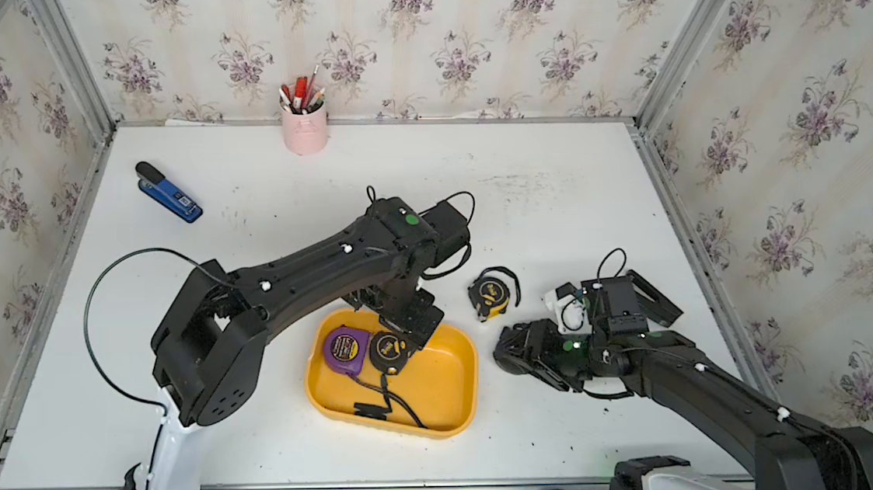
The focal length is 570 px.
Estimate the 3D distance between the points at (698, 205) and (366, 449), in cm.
79.0
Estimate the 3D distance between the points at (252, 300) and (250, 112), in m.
0.792
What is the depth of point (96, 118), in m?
1.216
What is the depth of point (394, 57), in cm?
114.7
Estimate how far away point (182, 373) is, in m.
0.508
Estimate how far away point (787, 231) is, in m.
0.898
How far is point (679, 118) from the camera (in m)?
1.179
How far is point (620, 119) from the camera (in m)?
1.274
